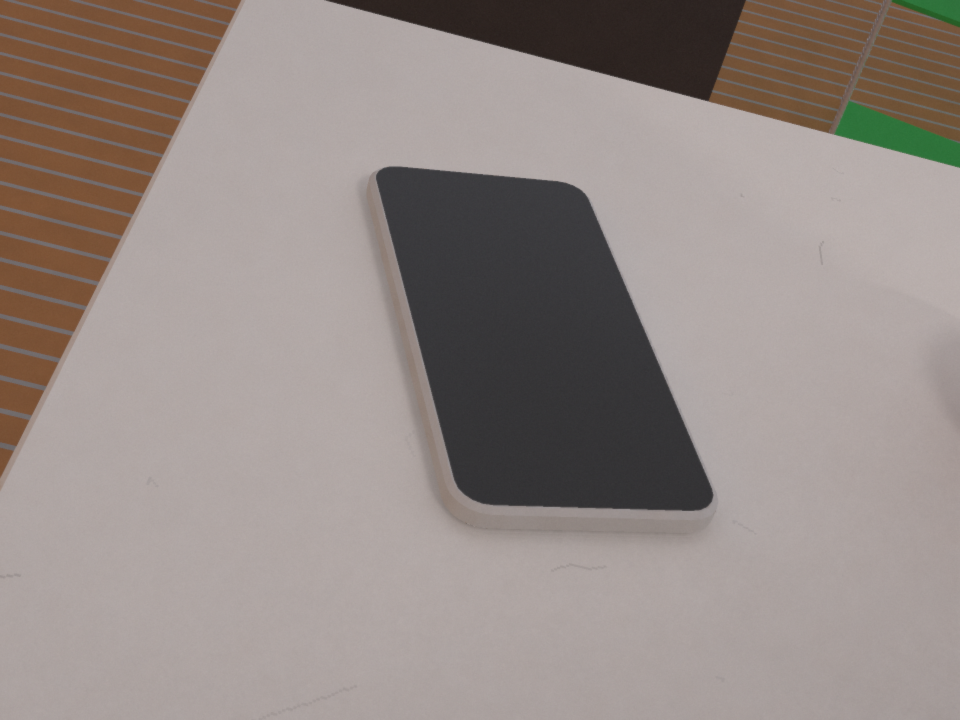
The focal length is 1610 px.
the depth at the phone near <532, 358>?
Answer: I'd estimate 46.7cm.
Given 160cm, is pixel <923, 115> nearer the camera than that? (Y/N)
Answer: N.
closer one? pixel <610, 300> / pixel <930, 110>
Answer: Pixel <610, 300>, by the look of it.
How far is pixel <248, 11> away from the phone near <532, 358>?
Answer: Straight line: 21.7cm.
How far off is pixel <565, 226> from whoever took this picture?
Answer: Its depth is about 52.7cm.
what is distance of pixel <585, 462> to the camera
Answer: Roughly 43.7cm.
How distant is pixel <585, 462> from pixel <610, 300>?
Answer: Straight line: 7.9cm.
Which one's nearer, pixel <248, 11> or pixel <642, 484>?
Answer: That's pixel <642, 484>.
